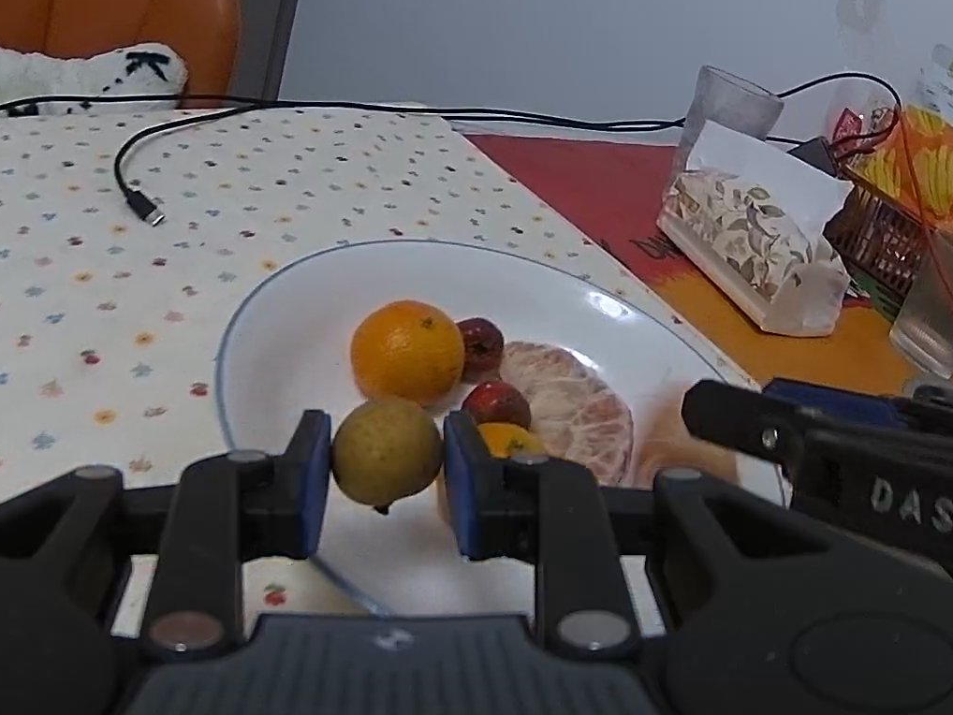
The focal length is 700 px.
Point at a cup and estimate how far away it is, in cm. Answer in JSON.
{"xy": [926, 331], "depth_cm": 44.9}
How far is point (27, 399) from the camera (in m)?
0.223
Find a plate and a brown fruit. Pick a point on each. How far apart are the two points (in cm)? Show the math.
Plate: at (282, 357), depth ≈ 24.3 cm
Brown fruit: at (494, 399), depth ≈ 24.5 cm
Gap across the image ≈ 7.7 cm
Depth gap = 24.5 - 24.3 = 0.2 cm
Straight-line distance = sqrt(gap across the image^2 + depth gap^2) = sqrt(7.7^2 + 0.2^2) = 7.7 cm
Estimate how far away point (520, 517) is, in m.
0.104
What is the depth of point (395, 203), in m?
0.436
